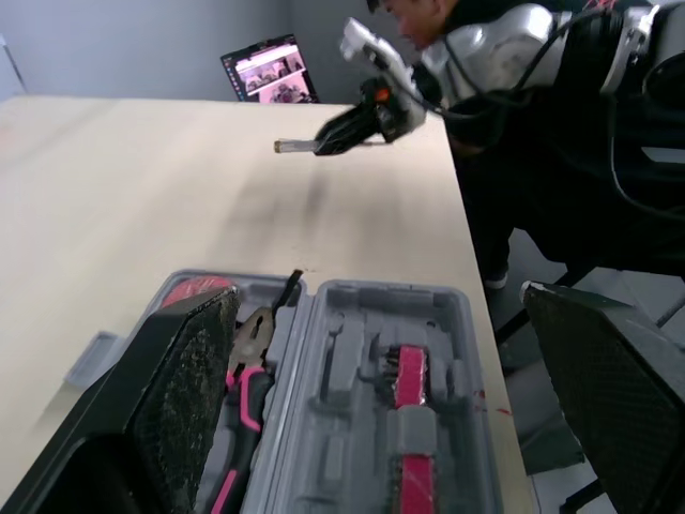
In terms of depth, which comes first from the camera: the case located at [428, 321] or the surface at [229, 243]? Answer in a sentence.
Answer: Of the case located at [428, 321] and the surface at [229, 243], the lower depth value goes to the case located at [428, 321].
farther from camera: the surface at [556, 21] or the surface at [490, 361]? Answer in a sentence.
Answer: Of the pair the surface at [556, 21] and the surface at [490, 361], the one farther out is the surface at [556, 21].
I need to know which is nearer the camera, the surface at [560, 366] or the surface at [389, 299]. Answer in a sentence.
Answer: In the depth comparison of the surface at [560, 366] and the surface at [389, 299], the closer one is the surface at [560, 366].
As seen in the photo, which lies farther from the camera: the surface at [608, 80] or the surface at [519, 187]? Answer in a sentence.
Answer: In this photo, of the surface at [608, 80] and the surface at [519, 187], the more distant one is the surface at [519, 187].
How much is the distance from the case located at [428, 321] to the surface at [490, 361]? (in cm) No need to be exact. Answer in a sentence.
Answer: The straight-line distance between the case located at [428, 321] and the surface at [490, 361] is 5 cm.
